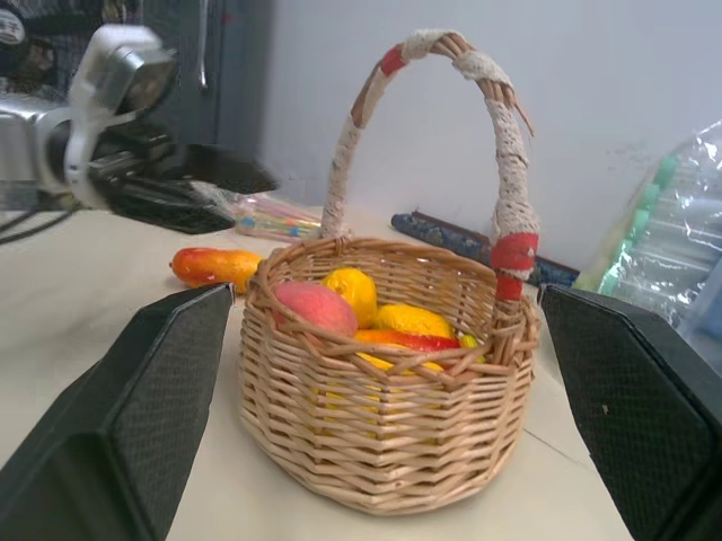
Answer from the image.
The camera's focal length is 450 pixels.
> From where this photo was taken, how far away is the surface at (158, 141), in centimeters? Roughly is fine.
30 centimetres
> What is the distance between the camera and the surface at (94, 327), in centimeters? Roughly is fine.
37 centimetres
> Find which of the surface at (384, 319) and the surface at (650, 287) lies farther from the camera.
the surface at (650, 287)
> If you measured from the camera, would the surface at (144, 400) or the surface at (465, 387) be closer?
the surface at (144, 400)
> Can you tell if the surface at (412, 295) is more than 26 centimetres away from the camera?
yes
